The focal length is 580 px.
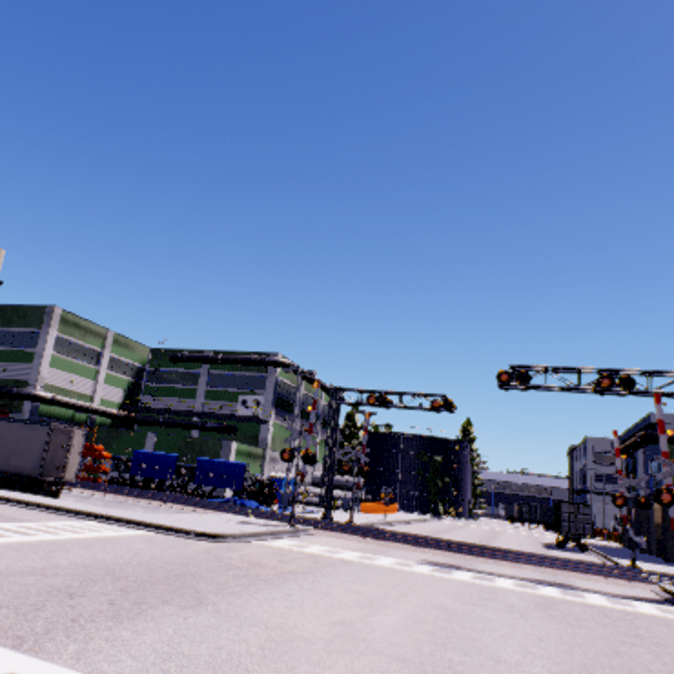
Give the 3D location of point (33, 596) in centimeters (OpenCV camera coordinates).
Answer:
(-527, 449, 968)

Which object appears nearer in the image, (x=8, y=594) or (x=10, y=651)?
(x=10, y=651)

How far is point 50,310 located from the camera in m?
50.9

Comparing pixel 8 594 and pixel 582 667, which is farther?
pixel 582 667

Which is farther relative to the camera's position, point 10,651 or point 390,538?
point 390,538

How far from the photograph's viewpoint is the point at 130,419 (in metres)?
60.5

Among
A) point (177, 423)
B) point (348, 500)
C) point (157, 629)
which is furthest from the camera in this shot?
point (177, 423)

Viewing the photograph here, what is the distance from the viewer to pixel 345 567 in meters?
19.5

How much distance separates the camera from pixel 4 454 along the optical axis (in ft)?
95.6

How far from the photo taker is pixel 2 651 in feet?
22.7

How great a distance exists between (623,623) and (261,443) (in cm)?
4535

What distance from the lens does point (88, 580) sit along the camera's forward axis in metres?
11.6

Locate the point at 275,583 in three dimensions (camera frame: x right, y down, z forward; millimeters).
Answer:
(-1601, 6080, 14541)

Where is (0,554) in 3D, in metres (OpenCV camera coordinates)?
(-7.80, 5.05, 12.82)

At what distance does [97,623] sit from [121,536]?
11.0 meters

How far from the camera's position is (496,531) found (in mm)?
69250

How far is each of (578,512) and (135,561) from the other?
41.7 metres

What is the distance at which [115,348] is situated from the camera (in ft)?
196

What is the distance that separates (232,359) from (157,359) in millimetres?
10509

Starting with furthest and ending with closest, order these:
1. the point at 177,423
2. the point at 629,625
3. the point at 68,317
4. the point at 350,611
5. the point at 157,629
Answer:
the point at 177,423, the point at 68,317, the point at 629,625, the point at 350,611, the point at 157,629

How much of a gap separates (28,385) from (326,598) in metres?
45.3

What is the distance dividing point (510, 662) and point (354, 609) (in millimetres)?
3517

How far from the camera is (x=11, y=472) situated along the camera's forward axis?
2864cm
